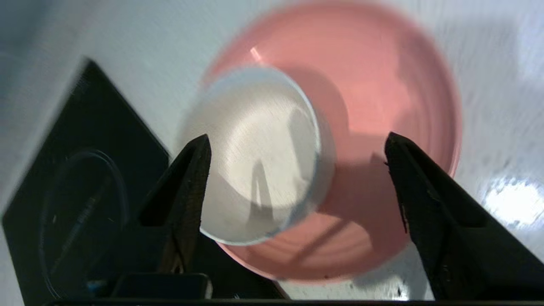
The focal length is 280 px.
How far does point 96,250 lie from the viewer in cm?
33.0

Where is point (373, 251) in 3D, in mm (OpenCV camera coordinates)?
(66, 62, 178)

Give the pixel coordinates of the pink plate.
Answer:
(373,106)

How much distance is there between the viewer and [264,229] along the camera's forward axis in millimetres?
208

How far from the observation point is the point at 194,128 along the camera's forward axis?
22.5 cm

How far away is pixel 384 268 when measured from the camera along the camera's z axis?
6.99 inches

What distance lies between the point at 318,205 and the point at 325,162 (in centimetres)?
3.9

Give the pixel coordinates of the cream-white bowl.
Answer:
(259, 157)

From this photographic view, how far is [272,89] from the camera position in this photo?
21.7 centimetres

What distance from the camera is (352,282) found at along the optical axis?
0.622ft

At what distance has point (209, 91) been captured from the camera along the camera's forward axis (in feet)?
0.71

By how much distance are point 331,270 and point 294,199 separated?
0.06 metres

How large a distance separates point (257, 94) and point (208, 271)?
160 mm

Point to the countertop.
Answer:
(489,84)

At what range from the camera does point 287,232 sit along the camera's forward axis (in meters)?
0.21

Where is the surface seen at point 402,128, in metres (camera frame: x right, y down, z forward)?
(0.087, -0.018, 0.182)
